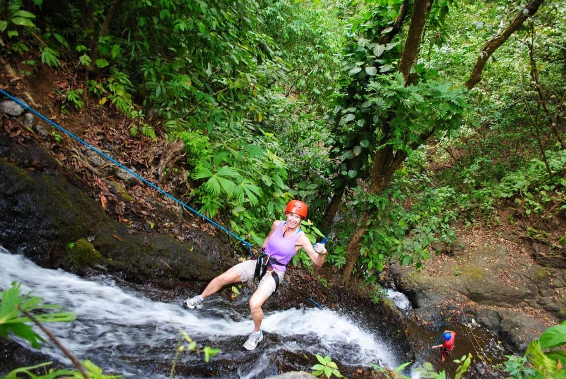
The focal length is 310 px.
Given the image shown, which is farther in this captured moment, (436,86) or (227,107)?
(227,107)

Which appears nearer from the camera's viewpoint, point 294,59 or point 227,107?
point 227,107

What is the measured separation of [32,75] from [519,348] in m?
9.48

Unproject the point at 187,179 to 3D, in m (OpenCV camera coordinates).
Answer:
(-1.45, -0.15, 4.77)

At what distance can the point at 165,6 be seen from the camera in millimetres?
4012

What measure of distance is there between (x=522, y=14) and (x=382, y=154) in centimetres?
251

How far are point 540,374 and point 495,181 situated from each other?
10902 millimetres

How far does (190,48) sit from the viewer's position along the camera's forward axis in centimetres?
450

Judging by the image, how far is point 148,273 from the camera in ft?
12.0

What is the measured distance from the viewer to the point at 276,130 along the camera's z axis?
25.4ft

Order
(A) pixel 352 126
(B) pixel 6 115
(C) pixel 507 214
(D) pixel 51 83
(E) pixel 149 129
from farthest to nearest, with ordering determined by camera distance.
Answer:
(C) pixel 507 214
(A) pixel 352 126
(E) pixel 149 129
(D) pixel 51 83
(B) pixel 6 115

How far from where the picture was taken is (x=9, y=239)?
292 cm

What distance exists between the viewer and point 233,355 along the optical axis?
320cm

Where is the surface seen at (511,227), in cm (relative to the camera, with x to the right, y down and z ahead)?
(664, 111, 909)

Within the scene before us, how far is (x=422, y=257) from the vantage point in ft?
18.0

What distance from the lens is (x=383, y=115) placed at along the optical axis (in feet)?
14.6

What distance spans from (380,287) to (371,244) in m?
1.89

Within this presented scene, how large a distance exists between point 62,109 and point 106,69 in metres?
1.02

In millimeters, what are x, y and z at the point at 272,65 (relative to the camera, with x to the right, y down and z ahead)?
(-203, -2463, 6219)

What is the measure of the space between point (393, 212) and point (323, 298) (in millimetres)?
1962

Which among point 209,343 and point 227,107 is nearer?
point 209,343

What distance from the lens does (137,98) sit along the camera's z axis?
4984 mm

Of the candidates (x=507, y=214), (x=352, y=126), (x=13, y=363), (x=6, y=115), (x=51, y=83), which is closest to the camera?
(x=13, y=363)
